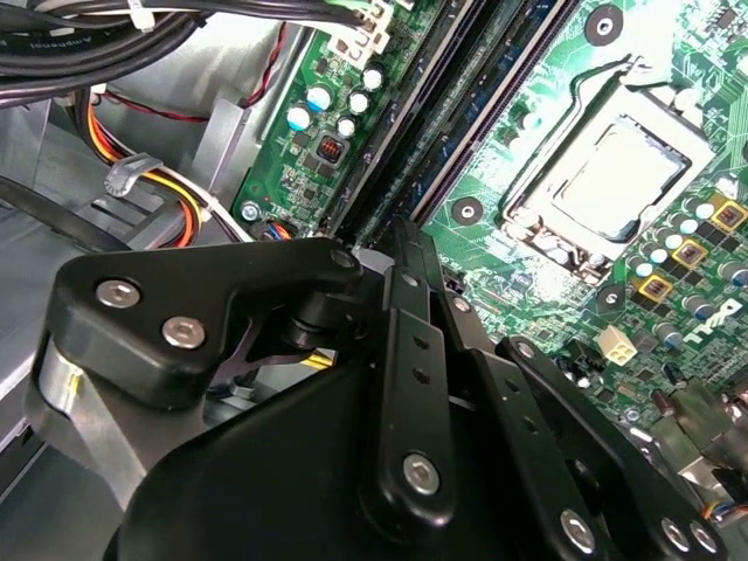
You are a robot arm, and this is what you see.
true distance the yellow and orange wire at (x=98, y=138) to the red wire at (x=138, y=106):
4 cm
